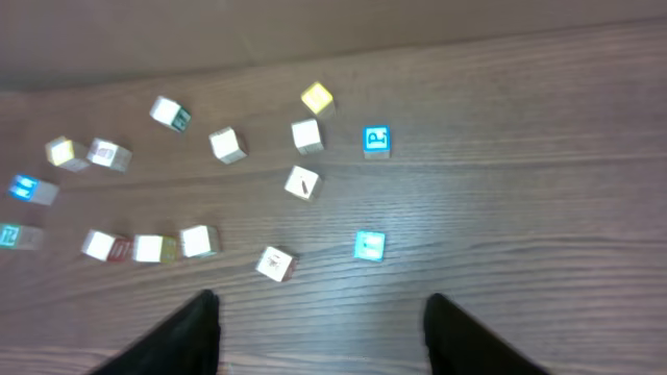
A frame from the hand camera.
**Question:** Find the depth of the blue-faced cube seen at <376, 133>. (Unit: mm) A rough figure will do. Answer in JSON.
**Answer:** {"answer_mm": 389}

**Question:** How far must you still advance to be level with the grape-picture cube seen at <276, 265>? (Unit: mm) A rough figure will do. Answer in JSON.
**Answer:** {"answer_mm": 230}

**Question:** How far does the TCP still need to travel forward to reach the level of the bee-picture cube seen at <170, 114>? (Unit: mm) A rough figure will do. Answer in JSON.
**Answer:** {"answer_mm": 370}

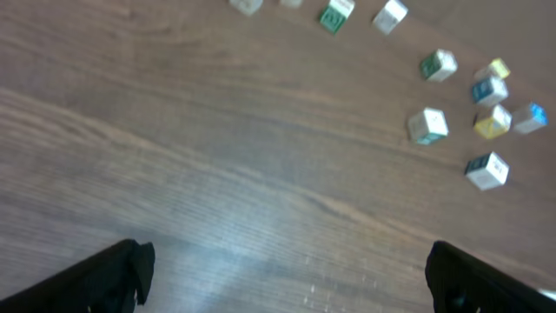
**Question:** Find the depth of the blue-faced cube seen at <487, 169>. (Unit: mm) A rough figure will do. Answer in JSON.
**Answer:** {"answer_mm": 342}

